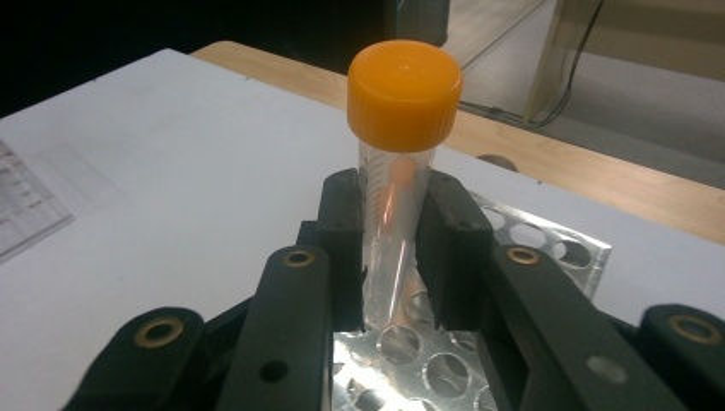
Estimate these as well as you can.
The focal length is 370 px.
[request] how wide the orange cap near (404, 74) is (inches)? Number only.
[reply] 0.7
